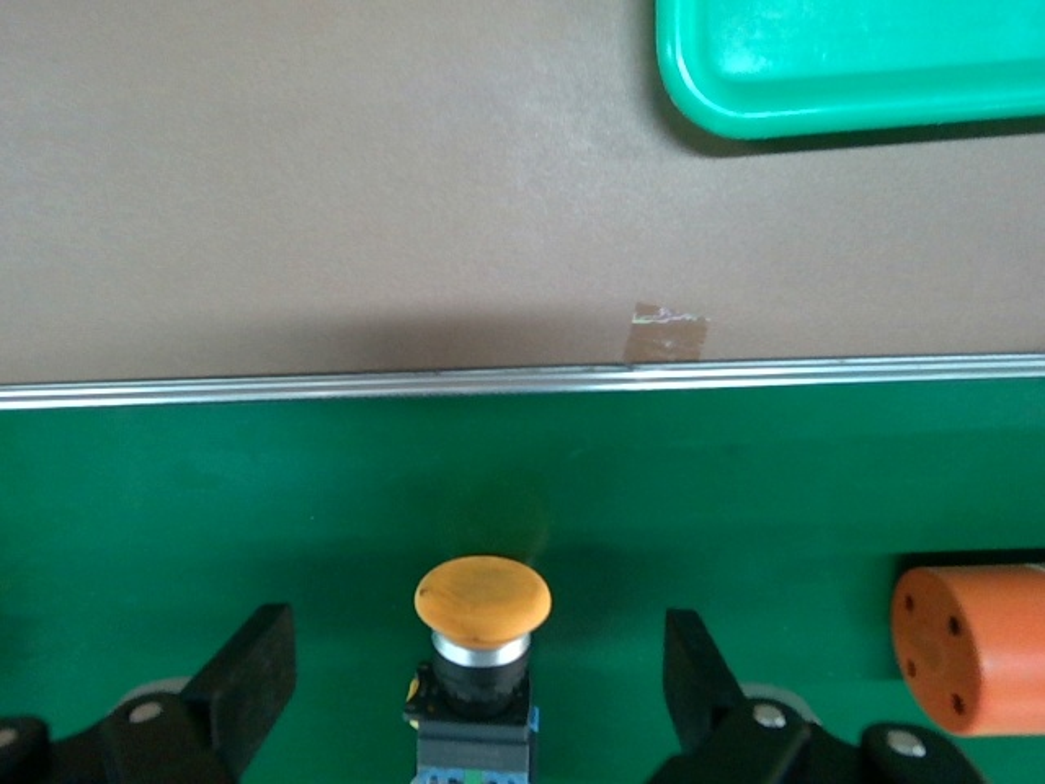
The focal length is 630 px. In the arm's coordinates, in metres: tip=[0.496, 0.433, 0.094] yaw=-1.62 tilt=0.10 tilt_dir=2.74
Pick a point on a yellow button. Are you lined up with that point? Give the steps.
Yellow button: pixel (480, 600)
Spot straight below the gripper: (489, 593)
Gap right in the image ≈ -0.003 m
Gap up in the image ≈ -0.002 m
Image right, in the arm's axes = (cos(yaw), sin(yaw)) = (cos(-1.62), sin(-1.62)) = (-0.049, -0.999)
Image up, in the arm's axes = (-sin(yaw), cos(yaw)) = (0.999, -0.049)
Move = gap right × image right + gap up × image up = -0.003 × (-0.049, -0.999) + (-0.002) × (0.999, -0.049) = (-0.002, 0.003) m
Goal = tip + move = (0.496, 0.433) + (-0.002, 0.003) = (0.494, 0.436) m
Distance to move = √((-0.002)² + 0.003²) = 0.004 m
Lined up (within 0.02 m)? 0.004 < 0.02, so yes
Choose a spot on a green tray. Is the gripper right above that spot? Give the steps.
Green tray: pixel (756, 69)
Spot straight below the gripper: (489, 593)
Gap right in the image ≈ 0.091 m
Gap up in the image ≈ 0.157 m
Image right, in the arm's axes = (cos(yaw), sin(yaw)) = (cos(-1.62), sin(-1.62)) = (-0.049, -0.999)
Image up, in the arm's axes = (-sin(yaw), cos(yaw)) = (0.999, -0.049)
Move = gap right × image right + gap up × image up = 0.091 × (-0.049, -0.999) + 0.157 × (0.999, -0.049) = (0.152, -0.099) m
Goal = tip + move = (0.496, 0.433) + (0.152, -0.099) = (0.648, 0.334) m
Distance to move = √(0.152² + (-0.099)²) = 0.181 m
Lined up (within 0.02 m)? 0.181 ≥ 0.02, so no
